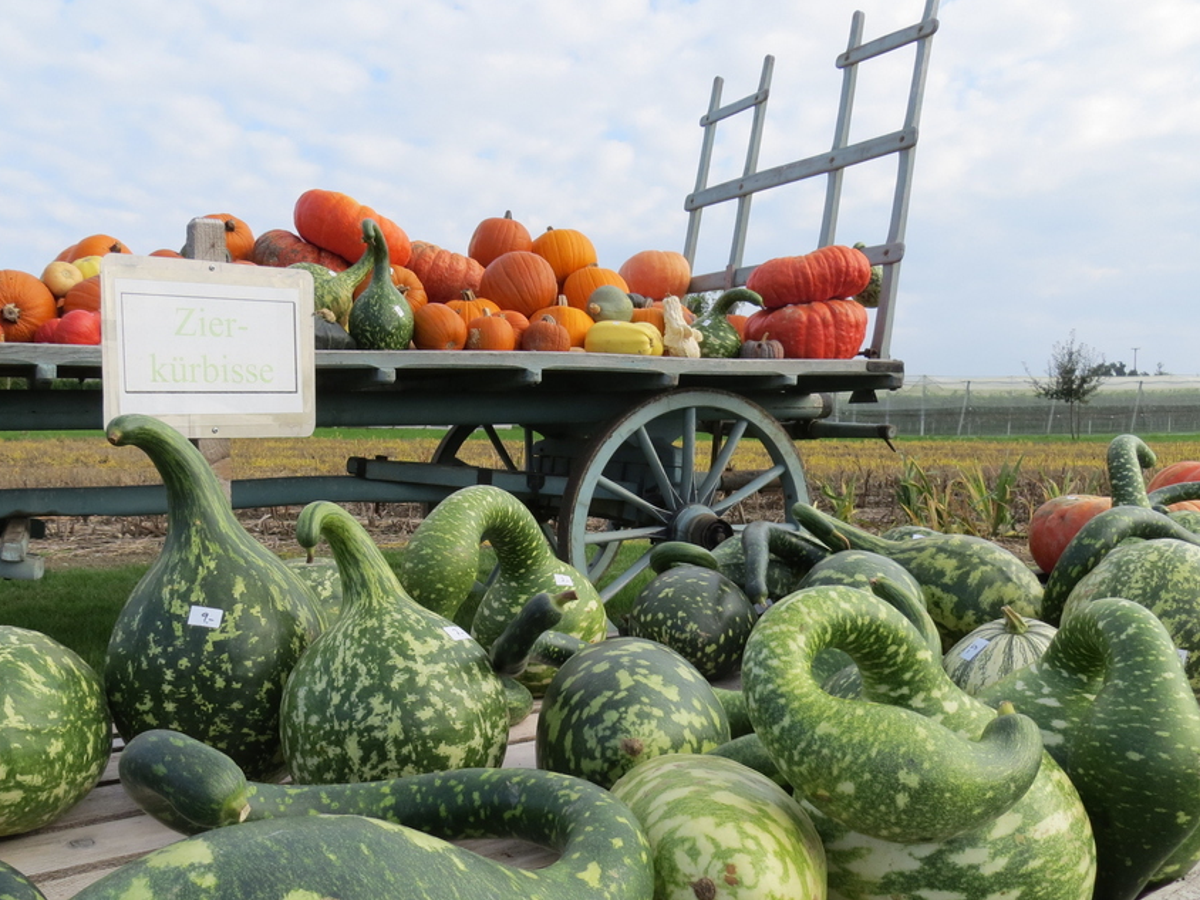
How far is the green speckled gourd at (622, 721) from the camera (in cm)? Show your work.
Opposite edges: (537, 727), (730, 727)
Physical size ≈ 25.1 cm
Size in the image = 730 − 537 = 193 px
Focal length ≈ 920 px
Distance = focal length × physical size ÷ size in the image = 920 × 25.1 ÷ 193 = 119.6 cm
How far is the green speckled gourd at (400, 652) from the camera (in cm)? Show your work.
Opposite edges: (329, 501), (329, 783)
Physical size ≈ 34.5 cm
Size in the image = 783 − 501 = 282 px
Distance = focal length × physical size ÷ size in the image = 920 × 34.5 ÷ 282 = 112.6 cm
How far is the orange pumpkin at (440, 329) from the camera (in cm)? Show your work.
Opposite edges: (414, 328), (467, 327)
Physical size ≈ 23.5 cm
Size in the image = √((467 − 414)² + (328 − 327)²) = 53 px
Distance = focal length × physical size ÷ size in the image = 920 × 23.5 ÷ 53 = 407.9 cm
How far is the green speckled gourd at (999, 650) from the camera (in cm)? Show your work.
Opposite edges: (958, 685), (1041, 620)
Physical size ≈ 16.5 cm
Size in the image = √((1041 − 958)² + (685 − 620)²) = 105 px
Distance = focal length × physical size ÷ size in the image = 920 × 16.5 ÷ 105 = 144.6 cm
